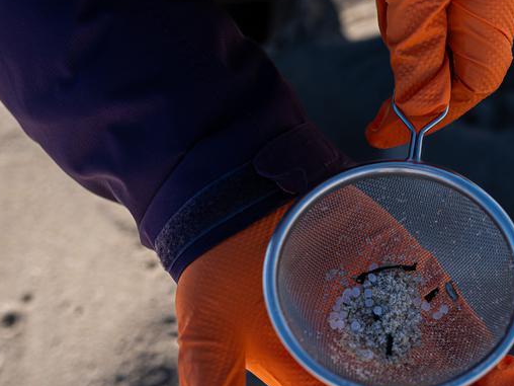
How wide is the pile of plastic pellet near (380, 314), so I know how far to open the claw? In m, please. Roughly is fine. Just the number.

0.05

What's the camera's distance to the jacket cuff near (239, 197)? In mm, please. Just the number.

425

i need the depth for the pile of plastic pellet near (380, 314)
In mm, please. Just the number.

444

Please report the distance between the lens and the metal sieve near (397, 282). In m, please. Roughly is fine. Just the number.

0.45

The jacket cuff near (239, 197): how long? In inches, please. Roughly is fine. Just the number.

4

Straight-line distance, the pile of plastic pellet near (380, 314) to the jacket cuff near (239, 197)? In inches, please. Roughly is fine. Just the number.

4

